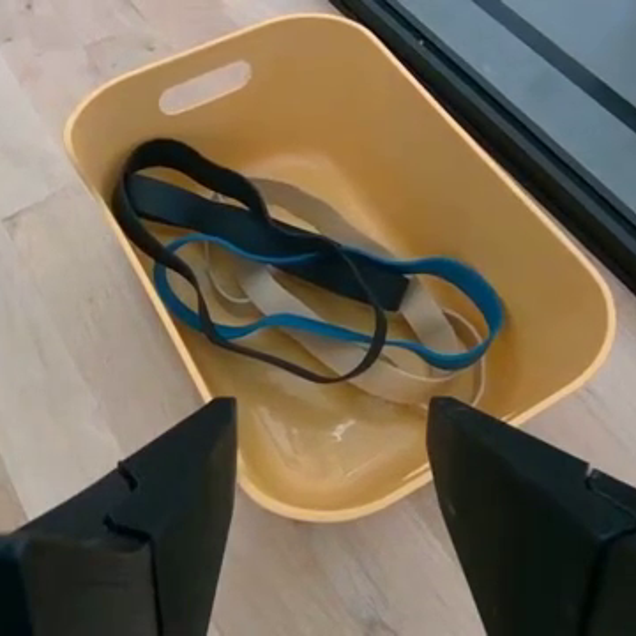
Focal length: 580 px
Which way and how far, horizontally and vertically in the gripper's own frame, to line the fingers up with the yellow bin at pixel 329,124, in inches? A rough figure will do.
right: 1 / up: 2
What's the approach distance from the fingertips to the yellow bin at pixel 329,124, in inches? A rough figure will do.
9
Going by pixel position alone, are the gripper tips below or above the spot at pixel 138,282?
below
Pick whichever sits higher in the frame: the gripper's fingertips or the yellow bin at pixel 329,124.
the yellow bin at pixel 329,124
